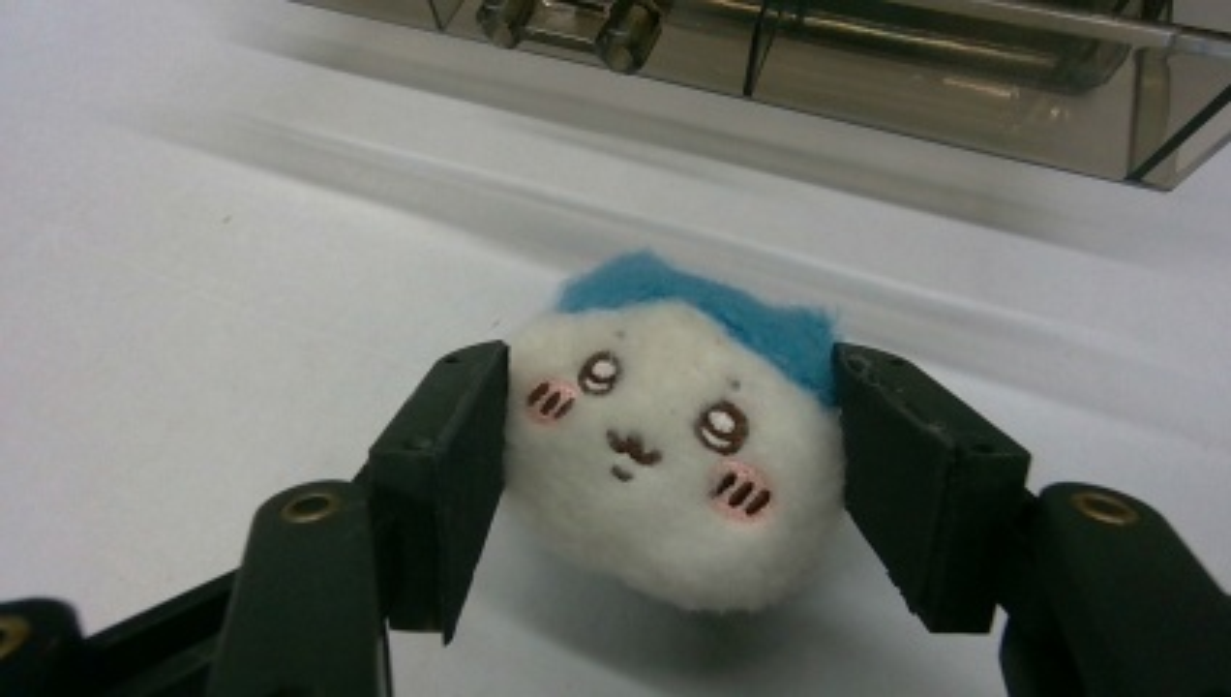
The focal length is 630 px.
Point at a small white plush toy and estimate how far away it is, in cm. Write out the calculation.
Position in the image: (672, 439)
Opposite edges: (512, 377), (841, 491)
Apparent span = √((841 - 512)² + (491 - 377)²) = 348 px
True span ≈ 4.8 cm
Distance = focal length × true span / apparent span = 630 × 4.8 / 348 = 8.7 cm
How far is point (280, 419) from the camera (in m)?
0.136
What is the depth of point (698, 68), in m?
0.126
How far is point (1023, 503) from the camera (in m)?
0.066
